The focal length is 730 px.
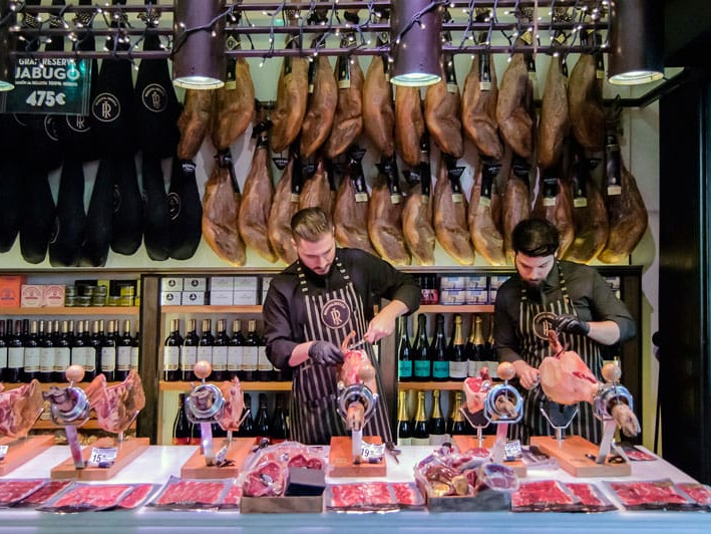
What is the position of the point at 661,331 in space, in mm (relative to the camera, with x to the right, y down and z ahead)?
(1571, 332, 3730)

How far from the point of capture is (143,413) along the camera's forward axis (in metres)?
4.12

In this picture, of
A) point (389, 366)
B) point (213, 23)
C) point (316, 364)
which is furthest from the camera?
point (389, 366)

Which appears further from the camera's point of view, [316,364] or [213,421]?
[316,364]

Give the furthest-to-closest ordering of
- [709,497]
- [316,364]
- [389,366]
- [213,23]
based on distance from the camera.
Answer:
[389,366], [316,364], [213,23], [709,497]

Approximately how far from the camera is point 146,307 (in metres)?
4.10

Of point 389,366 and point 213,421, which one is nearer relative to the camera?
point 213,421

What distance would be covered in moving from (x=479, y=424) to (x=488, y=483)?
0.49 m

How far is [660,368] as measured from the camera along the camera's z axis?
3714 mm

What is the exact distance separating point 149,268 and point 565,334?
228 cm

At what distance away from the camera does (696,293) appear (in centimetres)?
333

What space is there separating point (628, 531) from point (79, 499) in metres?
1.44

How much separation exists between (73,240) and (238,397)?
216 centimetres

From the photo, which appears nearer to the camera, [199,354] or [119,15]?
[119,15]

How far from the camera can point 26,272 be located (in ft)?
13.7

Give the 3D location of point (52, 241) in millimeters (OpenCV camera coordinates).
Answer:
(-1710, -144, 4141)

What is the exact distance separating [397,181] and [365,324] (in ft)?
3.42

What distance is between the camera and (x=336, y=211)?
404 centimetres

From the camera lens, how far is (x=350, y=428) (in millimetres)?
2182

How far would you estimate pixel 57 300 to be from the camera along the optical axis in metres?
4.16

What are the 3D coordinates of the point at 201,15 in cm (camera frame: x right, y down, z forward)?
(-53, -87, 253)

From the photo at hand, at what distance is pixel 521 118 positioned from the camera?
3.95 meters

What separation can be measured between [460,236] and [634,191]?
981 millimetres
